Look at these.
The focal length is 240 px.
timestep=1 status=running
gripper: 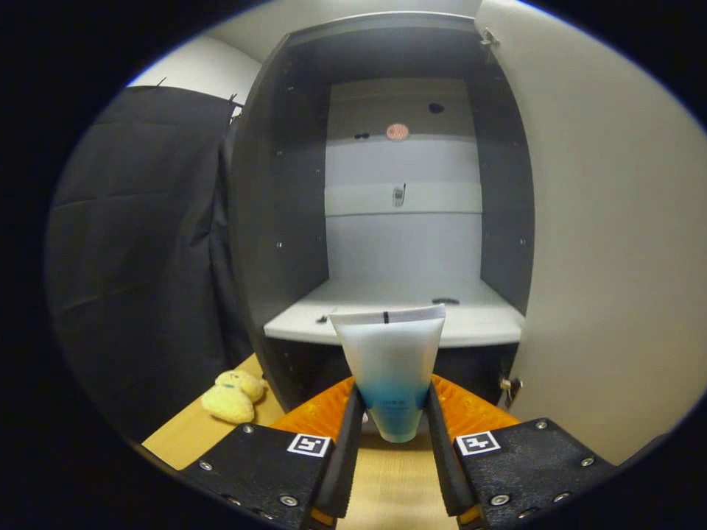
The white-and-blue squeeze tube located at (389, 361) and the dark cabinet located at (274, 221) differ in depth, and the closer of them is the white-and-blue squeeze tube.
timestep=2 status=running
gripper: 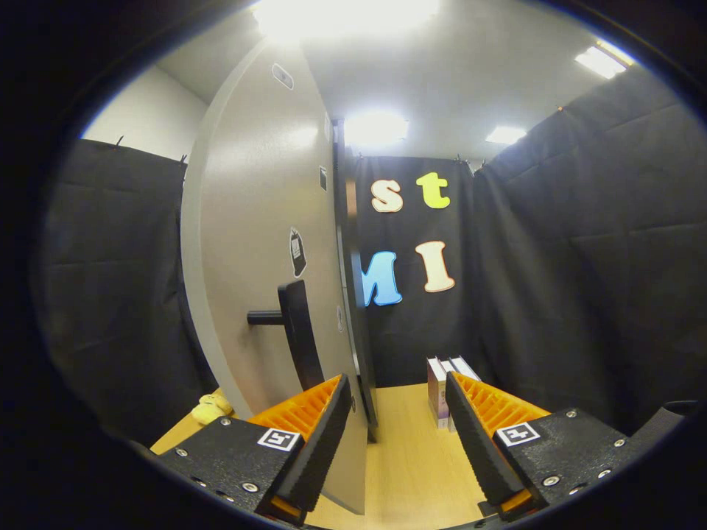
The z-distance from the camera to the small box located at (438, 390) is 0.526 metres.
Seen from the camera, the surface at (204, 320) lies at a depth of 0.101 metres.
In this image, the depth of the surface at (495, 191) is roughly 1.032 metres.
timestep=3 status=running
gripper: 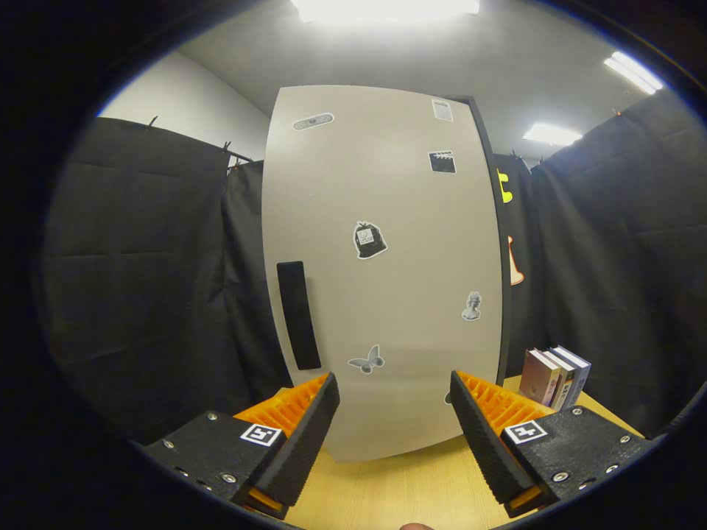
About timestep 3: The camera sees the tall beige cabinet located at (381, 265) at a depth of 0.294 metres.
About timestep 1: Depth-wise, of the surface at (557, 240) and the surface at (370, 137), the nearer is the surface at (557, 240).
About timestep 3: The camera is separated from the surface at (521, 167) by 1.131 metres.
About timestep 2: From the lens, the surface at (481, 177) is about 1.163 metres away.
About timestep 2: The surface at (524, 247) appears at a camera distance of 0.834 metres.
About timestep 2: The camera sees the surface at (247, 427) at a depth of 0.070 metres.
